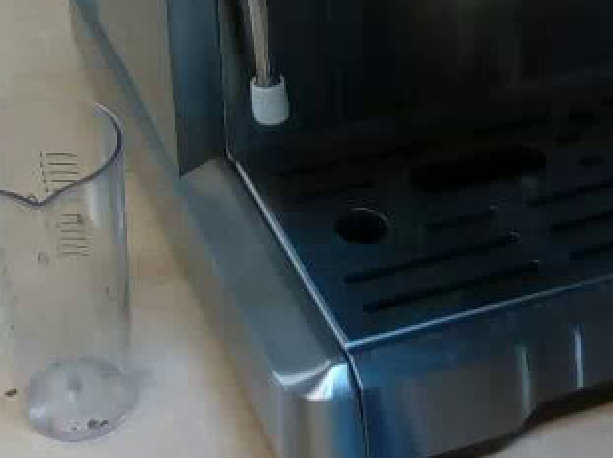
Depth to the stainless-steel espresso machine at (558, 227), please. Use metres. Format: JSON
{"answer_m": 0.431}
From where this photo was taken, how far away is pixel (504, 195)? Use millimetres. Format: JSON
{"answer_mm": 445}
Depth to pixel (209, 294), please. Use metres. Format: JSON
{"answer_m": 0.440}
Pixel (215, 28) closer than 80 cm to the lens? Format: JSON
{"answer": true}
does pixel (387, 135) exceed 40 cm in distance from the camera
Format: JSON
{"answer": true}
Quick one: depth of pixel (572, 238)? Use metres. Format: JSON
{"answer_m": 0.427}
